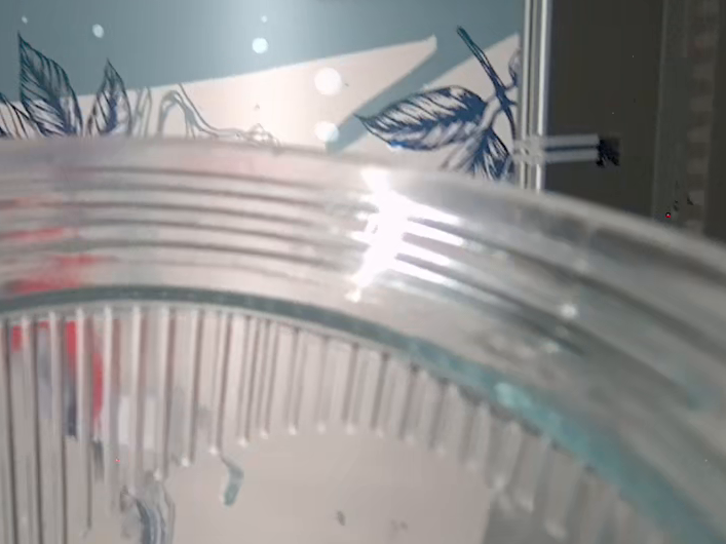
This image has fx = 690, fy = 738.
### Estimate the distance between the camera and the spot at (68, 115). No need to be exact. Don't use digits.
Twenty-one inches.

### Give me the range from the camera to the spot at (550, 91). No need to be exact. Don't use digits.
Seventeen inches.

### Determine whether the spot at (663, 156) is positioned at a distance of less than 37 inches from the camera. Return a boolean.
True

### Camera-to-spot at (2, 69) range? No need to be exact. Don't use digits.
Twenty-one inches.

